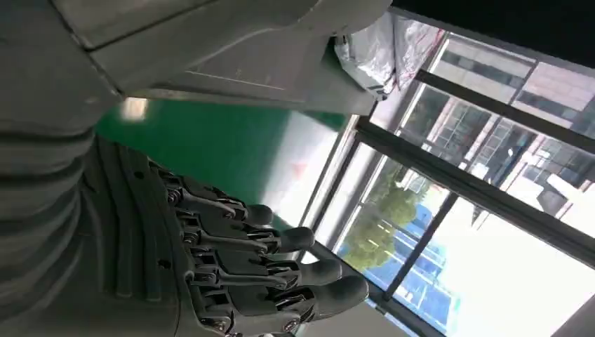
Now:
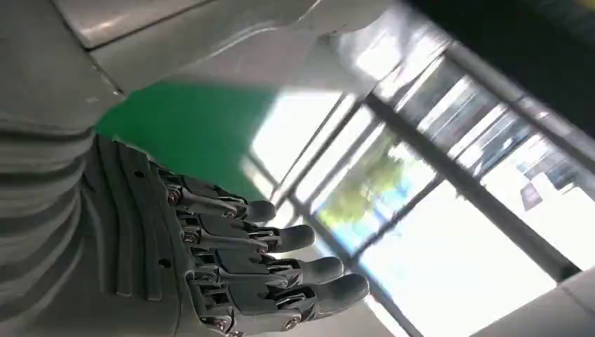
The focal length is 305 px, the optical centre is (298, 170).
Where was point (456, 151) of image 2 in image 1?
[463, 168]
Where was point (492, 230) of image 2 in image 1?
[522, 241]
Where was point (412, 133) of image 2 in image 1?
[415, 160]
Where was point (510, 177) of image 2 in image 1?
[523, 185]
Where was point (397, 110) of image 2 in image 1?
[394, 141]
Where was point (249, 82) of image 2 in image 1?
[273, 97]
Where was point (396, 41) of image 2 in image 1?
[386, 51]
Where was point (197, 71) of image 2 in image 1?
[234, 86]
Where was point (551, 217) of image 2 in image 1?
[579, 216]
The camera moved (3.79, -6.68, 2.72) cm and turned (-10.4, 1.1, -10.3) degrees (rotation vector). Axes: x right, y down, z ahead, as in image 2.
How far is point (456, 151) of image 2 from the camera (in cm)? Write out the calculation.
In image 1: (463, 168)
Lens distortion: small
Corrected for the turn = (463, 168) rotated by (10.4, -1.1, 10.3) degrees = (460, 142)
Shift in y = 142 - 151 = -9 px, too small to triangulate
Estimated depth ≈ 246.0 cm
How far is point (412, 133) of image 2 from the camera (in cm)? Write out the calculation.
In image 1: (415, 160)
Lens distortion: small
Corrected for the turn = (415, 160) rotated by (10.4, -1.1, 10.3) degrees = (415, 125)
Shift in y = 125 - 133 = -8 px, too small to triangulate
Estimated depth ≈ 259.6 cm
